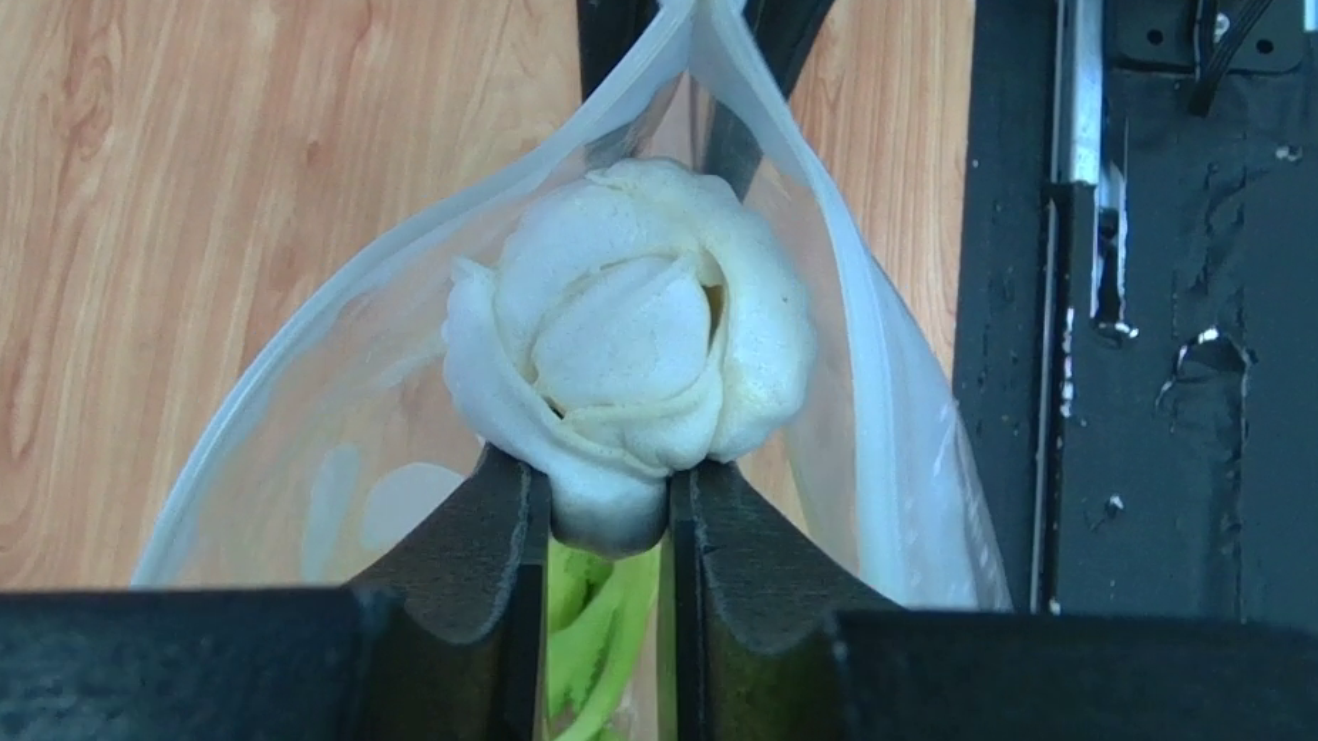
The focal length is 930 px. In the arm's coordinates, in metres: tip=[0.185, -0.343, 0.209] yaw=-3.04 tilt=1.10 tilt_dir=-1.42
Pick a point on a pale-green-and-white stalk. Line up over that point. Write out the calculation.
Pale-green-and-white stalk: pixel (628, 323)
Spot straight below the gripper: (617, 426)
Gap right in the image ≈ 0.006 m
Gap up in the image ≈ 0.007 m
Image right, in the arm's axes = (cos(yaw), sin(yaw)) = (cos(-3.04), sin(-3.04)) = (-0.995, -0.101)
Image up, in the arm's axes = (-sin(yaw), cos(yaw)) = (0.101, -0.995)
Move = gap right × image right + gap up × image up = 0.006 × (-0.995, -0.101) + 0.007 × (0.101, -0.995) = (-0.005, -0.008) m
New position = tip + move = (0.185, -0.343) + (-0.005, -0.008) = (0.180, -0.351) m
Length of the move = √((-0.005)² + (-0.008)²) = 0.009 m
Already lined up (within 0.02 m)? 0.009 < 0.02, so yes
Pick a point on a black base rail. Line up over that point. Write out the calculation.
Black base rail: pixel (1196, 323)
Spot straight below the gripper: (617, 426)
Gap right in the image ≈ 0.192 m
Gap up in the image ≈ 0.058 m
Image right, in the arm's axes = (cos(yaw), sin(yaw)) = (cos(-3.04), sin(-3.04)) = (-0.995, -0.101)
Image up, in the arm's axes = (-sin(yaw), cos(yaw)) = (0.101, -0.995)
Move = gap right × image right + gap up × image up = 0.192 × (-0.995, -0.101) + 0.058 × (0.101, -0.995) = (-0.185, -0.077) m
New position = tip + move = (0.185, -0.343) + (-0.185, -0.077) = (0.000, -0.420) m
Length of the move = √((-0.185)² + (-0.077)²) = 0.200 m
Already lined up (within 0.02 m)? 0.200 ≥ 0.02, so no
